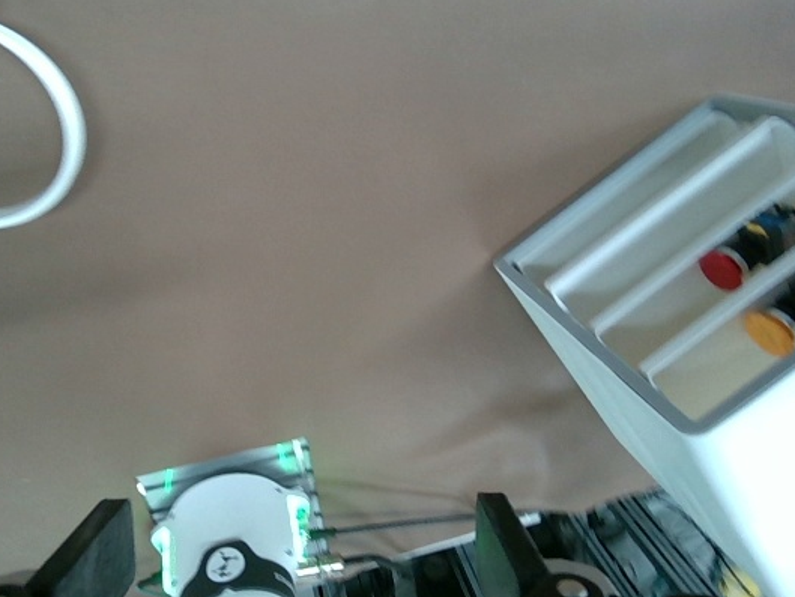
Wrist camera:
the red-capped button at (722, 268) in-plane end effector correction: 31.3 cm to the right / 5.3 cm up.
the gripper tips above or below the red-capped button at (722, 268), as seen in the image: Below.
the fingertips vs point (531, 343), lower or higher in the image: Lower.
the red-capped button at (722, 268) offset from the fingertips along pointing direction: 30.6 cm.
